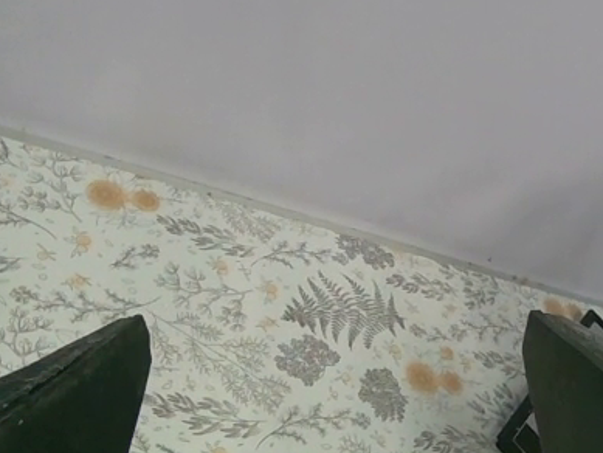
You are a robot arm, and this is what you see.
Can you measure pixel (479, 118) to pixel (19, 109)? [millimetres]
About 475 mm apart.
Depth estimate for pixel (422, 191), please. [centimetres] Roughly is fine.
That's 79 cm.
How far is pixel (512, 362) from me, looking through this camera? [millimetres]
Roughly 803 mm from the viewpoint.
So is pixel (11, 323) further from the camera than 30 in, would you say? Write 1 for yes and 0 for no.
0
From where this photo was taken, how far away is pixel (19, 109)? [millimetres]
688 mm or so.
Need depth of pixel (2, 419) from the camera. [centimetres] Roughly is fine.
It's 9 cm away.
